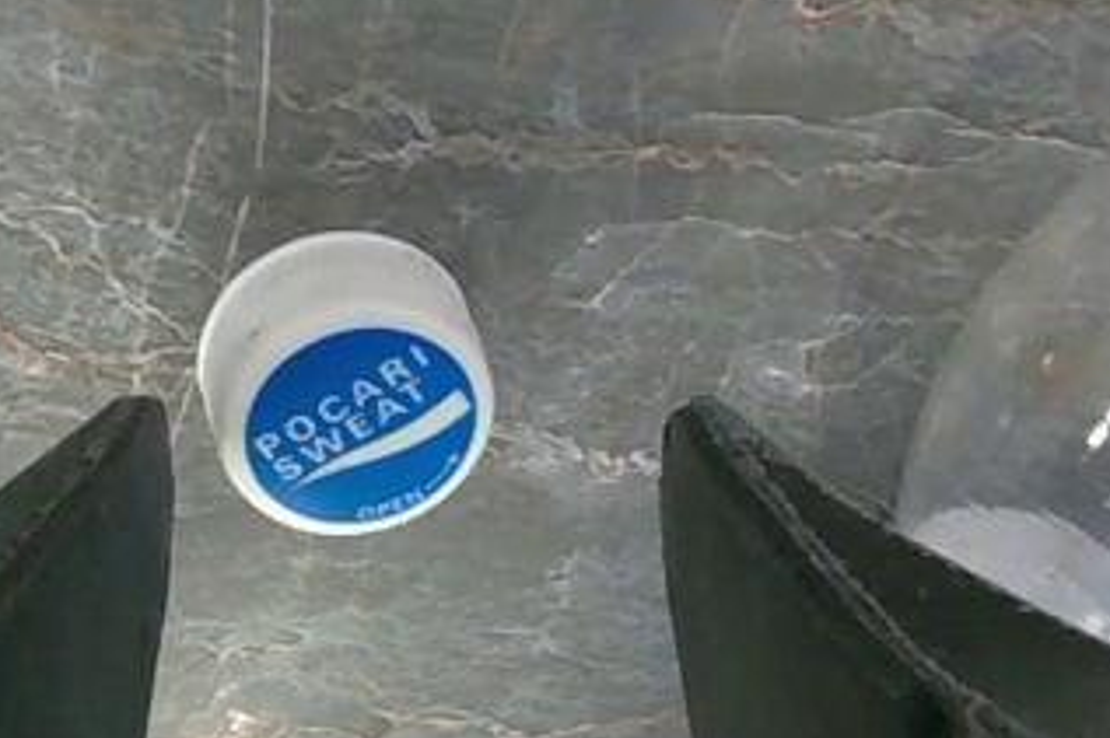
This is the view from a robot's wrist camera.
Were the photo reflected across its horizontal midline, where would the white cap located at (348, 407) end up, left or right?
left
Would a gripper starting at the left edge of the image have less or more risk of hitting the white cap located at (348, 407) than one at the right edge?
more
